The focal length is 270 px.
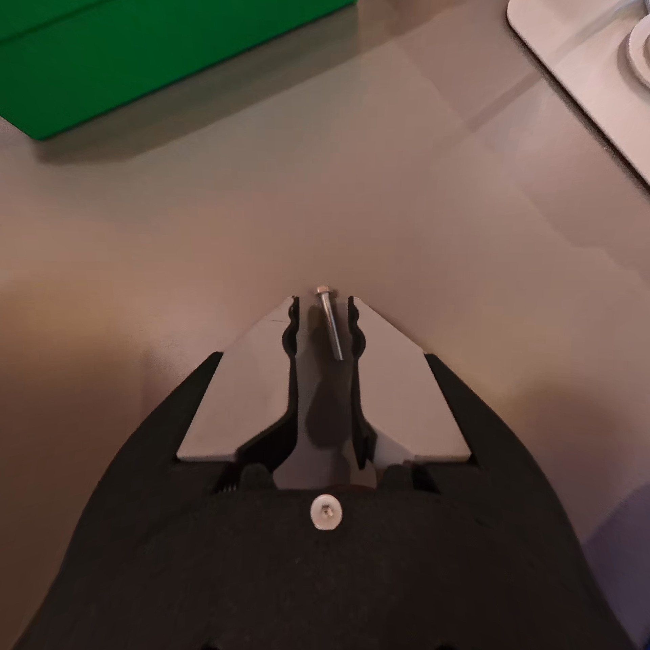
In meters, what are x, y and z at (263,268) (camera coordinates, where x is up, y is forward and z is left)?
(0.035, 0.172, 0.039)

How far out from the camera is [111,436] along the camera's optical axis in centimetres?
15.2

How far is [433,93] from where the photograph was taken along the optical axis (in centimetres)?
19.7

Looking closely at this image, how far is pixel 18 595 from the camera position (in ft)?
0.448

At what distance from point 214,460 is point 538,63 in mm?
320

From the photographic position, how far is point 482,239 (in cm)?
17.3

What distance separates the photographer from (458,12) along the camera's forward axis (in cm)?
21.3

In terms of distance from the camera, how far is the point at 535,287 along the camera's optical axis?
0.543 ft

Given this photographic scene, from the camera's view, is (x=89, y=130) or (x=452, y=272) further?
(x=89, y=130)

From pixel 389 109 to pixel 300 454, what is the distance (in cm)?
23.7

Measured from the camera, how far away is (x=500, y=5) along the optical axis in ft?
0.700

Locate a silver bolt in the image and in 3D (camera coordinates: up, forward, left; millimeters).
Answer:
[330,322], at (2, 157, -3)

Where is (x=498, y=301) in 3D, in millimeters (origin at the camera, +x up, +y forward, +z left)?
(14, 164, -104)

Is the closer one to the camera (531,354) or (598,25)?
(531,354)

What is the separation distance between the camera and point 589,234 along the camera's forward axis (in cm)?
17.2

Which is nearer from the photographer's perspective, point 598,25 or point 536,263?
point 536,263

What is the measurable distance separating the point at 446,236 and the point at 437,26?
0.580ft

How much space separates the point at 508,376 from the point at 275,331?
136 mm
